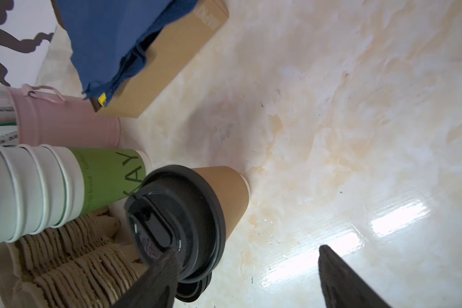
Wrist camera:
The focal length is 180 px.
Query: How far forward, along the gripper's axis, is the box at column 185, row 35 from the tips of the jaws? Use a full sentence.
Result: The approach depth from the fingertips to the box is about 17.6 cm.
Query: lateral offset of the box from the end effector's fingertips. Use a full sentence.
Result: The side offset from the fingertips to the box works out to 7.3 cm left.
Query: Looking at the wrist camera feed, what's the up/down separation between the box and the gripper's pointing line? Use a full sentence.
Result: In the tool frame, the up-or-down offset from the tool line to the box is 11.0 cm up.
